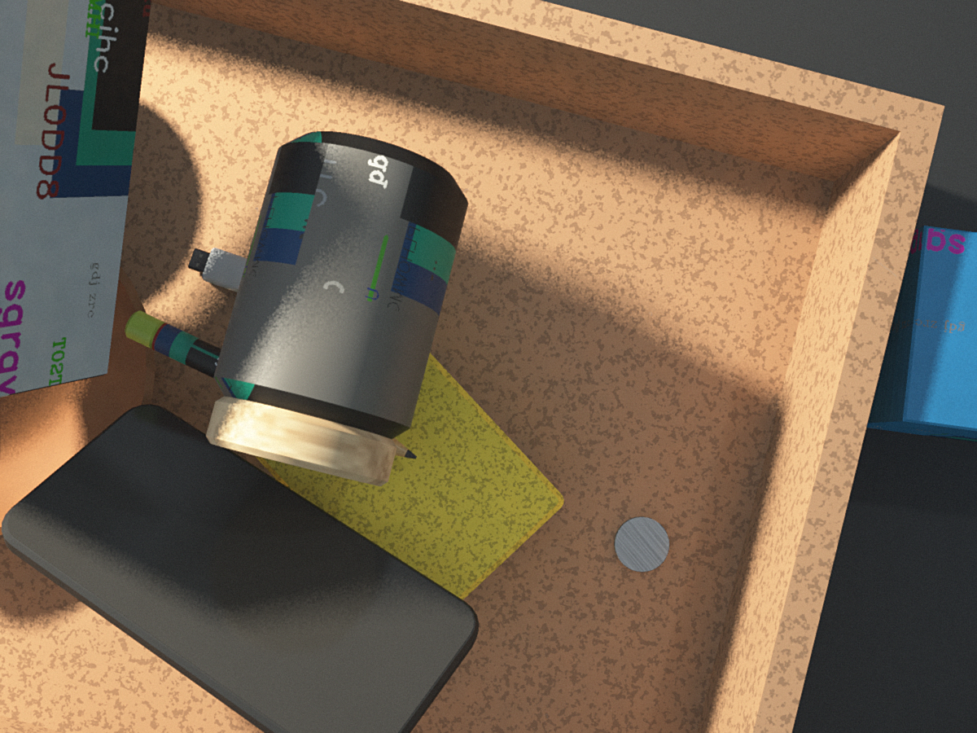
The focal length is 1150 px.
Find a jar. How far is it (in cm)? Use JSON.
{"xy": [337, 305], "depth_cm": 33.6}
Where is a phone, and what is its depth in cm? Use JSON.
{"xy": [241, 581], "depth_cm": 37.1}
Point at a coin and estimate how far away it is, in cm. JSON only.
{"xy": [641, 544], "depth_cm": 43.4}
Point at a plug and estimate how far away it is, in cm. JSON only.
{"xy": [219, 267], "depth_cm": 43.5}
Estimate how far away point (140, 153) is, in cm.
44.6
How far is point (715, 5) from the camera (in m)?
0.45
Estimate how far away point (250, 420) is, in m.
0.34
